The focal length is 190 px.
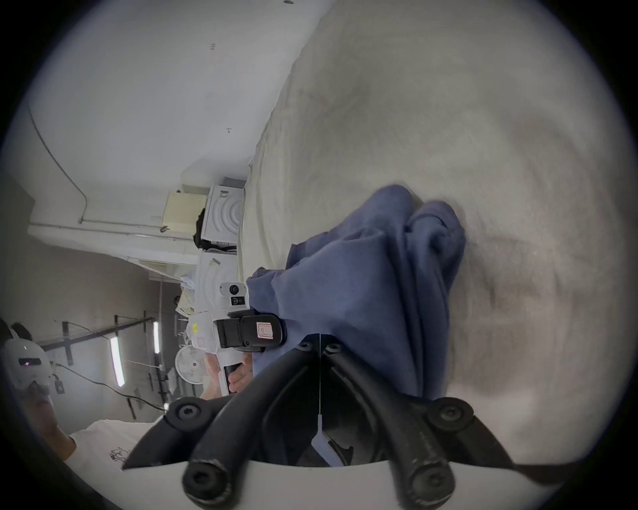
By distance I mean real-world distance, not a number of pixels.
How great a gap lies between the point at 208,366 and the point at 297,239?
26.4 cm

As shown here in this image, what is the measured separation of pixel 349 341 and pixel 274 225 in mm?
324

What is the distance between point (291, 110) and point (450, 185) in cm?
44.3

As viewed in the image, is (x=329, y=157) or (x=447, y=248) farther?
(x=329, y=157)

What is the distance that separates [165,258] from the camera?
6.234 feet

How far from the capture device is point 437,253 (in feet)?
0.268

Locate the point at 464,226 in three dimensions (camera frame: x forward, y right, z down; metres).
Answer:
(0.072, 0.069, -0.014)

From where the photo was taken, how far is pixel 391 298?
3.43 inches

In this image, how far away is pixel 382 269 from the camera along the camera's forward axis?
90 mm

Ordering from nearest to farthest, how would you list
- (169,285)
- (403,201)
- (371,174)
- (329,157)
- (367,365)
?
(367,365), (403,201), (371,174), (329,157), (169,285)

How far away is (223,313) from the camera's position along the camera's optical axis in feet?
0.764

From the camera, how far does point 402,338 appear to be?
8.2cm

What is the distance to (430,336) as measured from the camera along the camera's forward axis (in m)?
0.079

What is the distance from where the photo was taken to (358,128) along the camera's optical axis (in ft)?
0.466

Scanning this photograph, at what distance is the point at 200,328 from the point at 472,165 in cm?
33.5

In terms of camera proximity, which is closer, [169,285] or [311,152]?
[311,152]

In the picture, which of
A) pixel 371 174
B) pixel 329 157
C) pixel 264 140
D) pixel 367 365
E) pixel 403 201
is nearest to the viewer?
pixel 367 365

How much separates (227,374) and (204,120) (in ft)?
4.843

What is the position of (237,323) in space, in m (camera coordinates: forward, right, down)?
(0.192, -0.092, 0.077)

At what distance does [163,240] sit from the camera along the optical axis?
6.201 ft

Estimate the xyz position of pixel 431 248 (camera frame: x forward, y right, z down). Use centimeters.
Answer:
(8.1, 5.4, -0.3)

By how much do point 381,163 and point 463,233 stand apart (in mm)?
77

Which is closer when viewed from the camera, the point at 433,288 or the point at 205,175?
the point at 433,288
